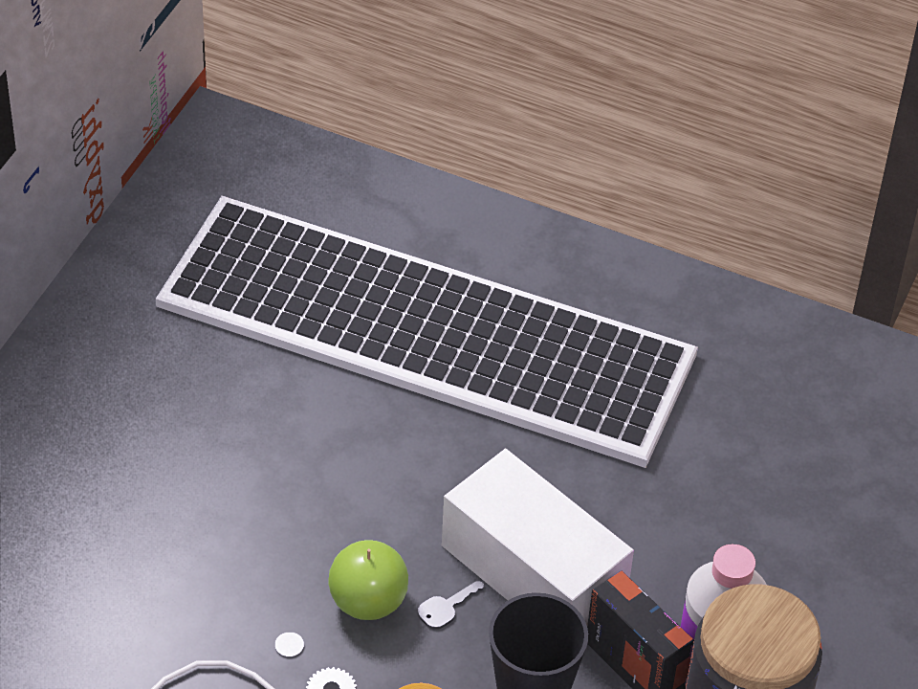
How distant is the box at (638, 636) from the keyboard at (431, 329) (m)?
0.37 metres
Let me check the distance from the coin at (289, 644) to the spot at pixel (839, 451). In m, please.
0.48 metres
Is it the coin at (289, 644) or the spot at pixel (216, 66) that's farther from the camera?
the spot at pixel (216, 66)
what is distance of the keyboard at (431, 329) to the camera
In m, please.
2.19 metres
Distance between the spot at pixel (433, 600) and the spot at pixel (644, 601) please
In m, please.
0.17 metres
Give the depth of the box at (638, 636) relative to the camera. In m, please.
1.94 metres
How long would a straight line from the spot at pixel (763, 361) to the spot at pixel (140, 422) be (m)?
0.52 metres
